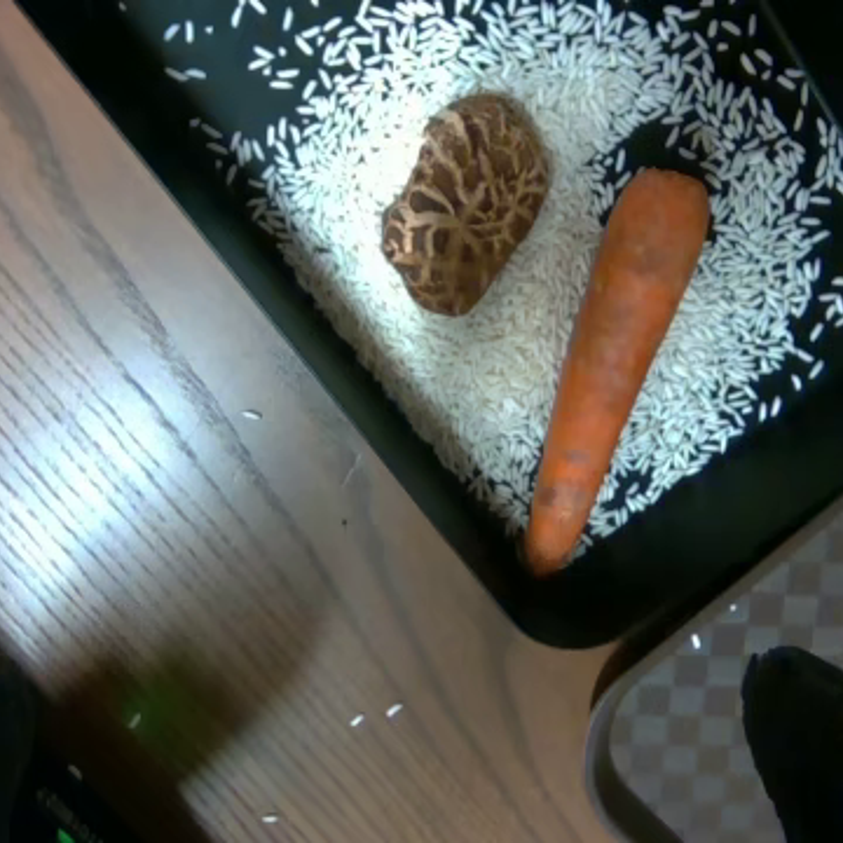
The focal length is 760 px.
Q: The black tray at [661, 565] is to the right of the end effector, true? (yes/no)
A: Yes.
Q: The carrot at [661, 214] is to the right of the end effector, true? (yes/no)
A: Yes.
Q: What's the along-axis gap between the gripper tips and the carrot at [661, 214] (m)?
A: 0.154 metres.
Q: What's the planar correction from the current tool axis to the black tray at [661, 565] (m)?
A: Right: 0.094 metres / down: 0.087 metres.
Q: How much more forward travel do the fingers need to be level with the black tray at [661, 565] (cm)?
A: 14.3 centimetres.
